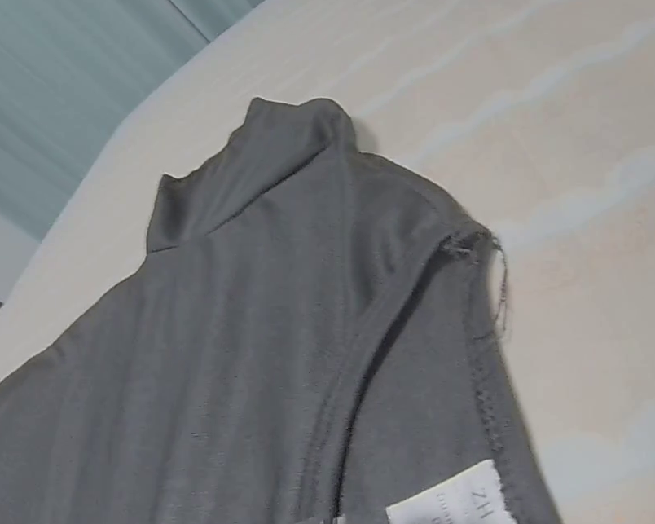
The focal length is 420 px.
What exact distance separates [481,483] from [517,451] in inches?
0.49

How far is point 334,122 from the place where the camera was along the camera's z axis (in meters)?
0.231

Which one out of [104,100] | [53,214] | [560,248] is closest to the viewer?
[560,248]

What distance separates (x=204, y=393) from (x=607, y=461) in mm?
155

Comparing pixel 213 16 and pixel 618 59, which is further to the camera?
pixel 213 16

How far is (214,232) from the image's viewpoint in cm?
26.4

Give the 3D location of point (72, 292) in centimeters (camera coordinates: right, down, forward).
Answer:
(-29.2, 3.0, 43.6)

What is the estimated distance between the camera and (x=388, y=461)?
0.114 meters

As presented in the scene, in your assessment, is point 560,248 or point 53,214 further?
point 53,214

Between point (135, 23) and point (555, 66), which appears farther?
point (135, 23)

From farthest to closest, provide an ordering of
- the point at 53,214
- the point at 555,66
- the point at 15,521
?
the point at 53,214
the point at 15,521
the point at 555,66

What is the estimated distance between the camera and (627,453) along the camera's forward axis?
8.0 centimetres

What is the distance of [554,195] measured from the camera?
138mm

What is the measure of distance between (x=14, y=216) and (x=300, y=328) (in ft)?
9.260

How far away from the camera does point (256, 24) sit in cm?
81.5

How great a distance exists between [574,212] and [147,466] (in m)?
0.204

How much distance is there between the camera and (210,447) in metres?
0.156

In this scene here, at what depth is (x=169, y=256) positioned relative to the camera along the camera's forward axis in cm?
28.7

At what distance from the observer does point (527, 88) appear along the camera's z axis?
0.180 meters

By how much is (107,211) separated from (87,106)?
1503mm

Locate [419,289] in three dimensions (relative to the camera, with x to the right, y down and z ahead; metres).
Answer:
(0.031, 0.009, 0.142)

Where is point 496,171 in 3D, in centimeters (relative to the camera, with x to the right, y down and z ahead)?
(6.7, -3.7, 16.1)

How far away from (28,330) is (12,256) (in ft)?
7.276
